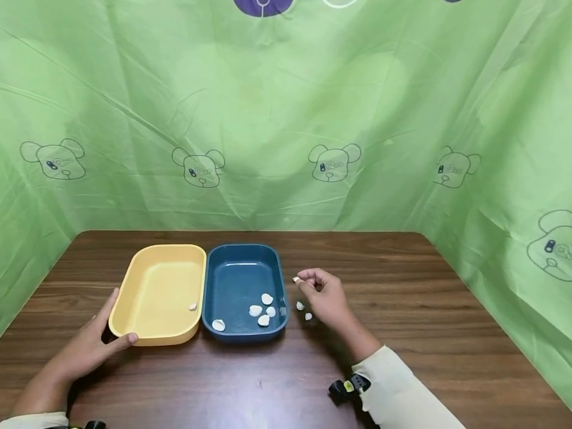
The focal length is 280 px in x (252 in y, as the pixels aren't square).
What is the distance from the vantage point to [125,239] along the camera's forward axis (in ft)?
2.39

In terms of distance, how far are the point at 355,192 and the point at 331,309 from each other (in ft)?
1.26

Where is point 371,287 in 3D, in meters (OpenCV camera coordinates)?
(0.197, 0.189, 0.678)

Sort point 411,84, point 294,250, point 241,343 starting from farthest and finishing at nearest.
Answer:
point 294,250, point 411,84, point 241,343

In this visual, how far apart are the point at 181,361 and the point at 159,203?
1.353ft

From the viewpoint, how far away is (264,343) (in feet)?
1.76

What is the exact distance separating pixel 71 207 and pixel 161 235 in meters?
0.24

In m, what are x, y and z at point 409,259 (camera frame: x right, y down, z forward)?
(0.318, 0.132, 0.769)

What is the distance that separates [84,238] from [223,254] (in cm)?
40.9

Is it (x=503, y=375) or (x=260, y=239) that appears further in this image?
(x=260, y=239)

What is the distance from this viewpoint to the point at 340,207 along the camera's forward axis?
2.521 ft

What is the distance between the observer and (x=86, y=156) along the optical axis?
58.1 cm

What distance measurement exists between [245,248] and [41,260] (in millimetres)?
467

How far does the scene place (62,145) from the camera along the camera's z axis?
1.817 ft

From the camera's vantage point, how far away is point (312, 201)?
750mm

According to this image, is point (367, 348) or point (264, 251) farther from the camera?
point (264, 251)

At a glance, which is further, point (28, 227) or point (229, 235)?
point (229, 235)

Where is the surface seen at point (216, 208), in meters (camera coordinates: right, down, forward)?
(-0.185, -0.019, 0.717)

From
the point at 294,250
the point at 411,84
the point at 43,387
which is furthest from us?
the point at 294,250

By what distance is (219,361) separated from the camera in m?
0.50

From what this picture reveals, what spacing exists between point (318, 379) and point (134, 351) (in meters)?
0.34

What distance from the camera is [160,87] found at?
1.650ft

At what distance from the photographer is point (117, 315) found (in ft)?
1.58
